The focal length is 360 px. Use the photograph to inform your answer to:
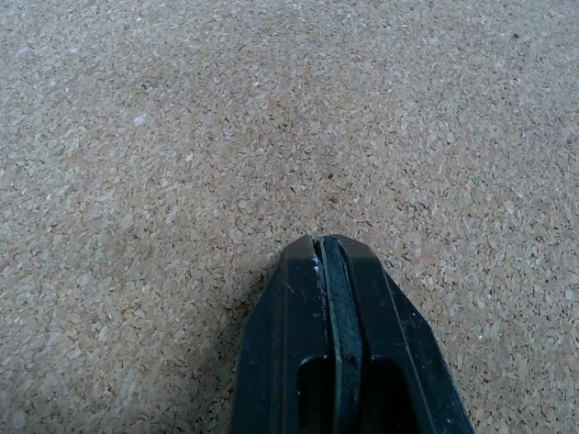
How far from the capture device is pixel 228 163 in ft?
0.385

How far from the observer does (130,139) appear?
0.392 feet

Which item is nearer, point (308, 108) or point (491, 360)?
point (491, 360)

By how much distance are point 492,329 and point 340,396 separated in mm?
61

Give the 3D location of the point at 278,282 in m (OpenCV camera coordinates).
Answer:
(-0.002, 0.014, 0.080)

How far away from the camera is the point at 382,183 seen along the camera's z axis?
0.384ft

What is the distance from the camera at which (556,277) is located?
0.349ft

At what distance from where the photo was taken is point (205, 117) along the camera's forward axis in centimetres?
12.5

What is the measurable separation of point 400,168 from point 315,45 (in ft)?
0.204

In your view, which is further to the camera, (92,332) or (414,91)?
(414,91)

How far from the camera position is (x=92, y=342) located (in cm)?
9.2

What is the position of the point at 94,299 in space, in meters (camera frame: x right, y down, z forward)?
(-0.053, 0.022, 0.097)

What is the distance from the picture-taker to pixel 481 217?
4.48 inches

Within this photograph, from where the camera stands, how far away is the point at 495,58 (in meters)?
0.145

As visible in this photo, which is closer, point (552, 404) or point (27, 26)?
point (552, 404)

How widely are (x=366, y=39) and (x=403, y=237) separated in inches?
3.37

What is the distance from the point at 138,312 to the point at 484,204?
4.28 inches

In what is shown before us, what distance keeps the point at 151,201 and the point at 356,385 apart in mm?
80

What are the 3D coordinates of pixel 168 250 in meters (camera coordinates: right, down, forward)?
(-0.035, 0.010, 0.104)

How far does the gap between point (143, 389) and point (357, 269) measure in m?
0.060

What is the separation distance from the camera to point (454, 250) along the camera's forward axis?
0.109 m
